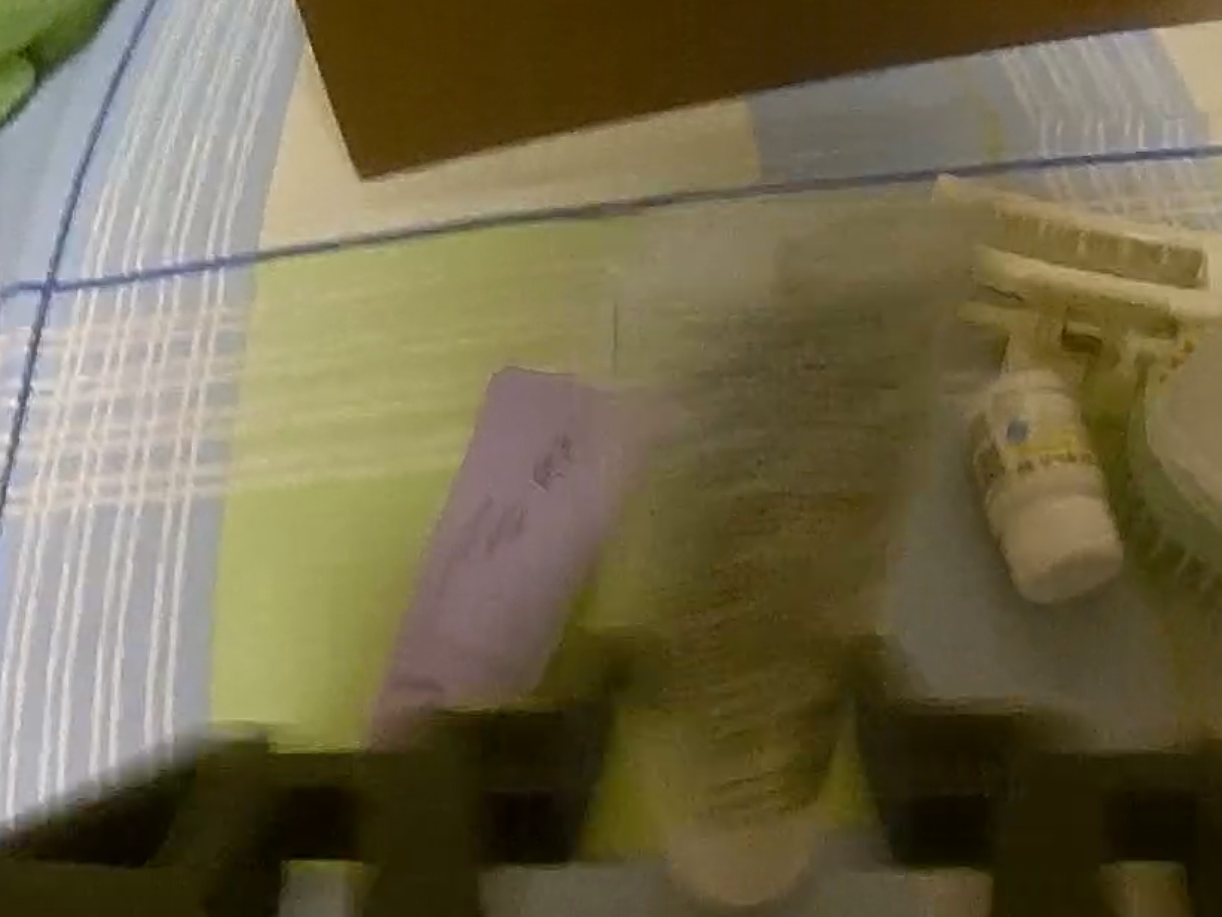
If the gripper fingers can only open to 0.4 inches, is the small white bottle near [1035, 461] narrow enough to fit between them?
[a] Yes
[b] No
b
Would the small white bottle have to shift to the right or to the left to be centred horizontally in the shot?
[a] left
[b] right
a
